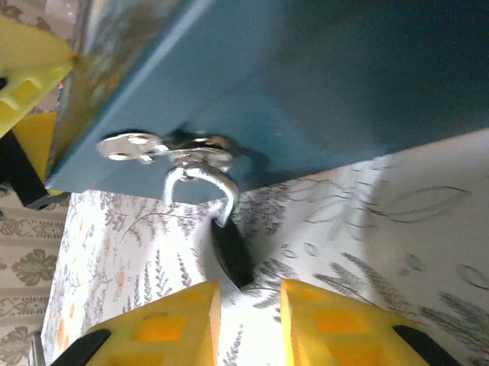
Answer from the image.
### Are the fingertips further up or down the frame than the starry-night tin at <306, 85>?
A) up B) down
B

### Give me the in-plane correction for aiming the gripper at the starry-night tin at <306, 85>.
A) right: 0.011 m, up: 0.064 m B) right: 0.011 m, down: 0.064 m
A

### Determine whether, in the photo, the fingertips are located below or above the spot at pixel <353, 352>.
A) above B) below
A

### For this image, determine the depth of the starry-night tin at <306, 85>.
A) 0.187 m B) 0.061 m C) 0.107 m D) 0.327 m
B

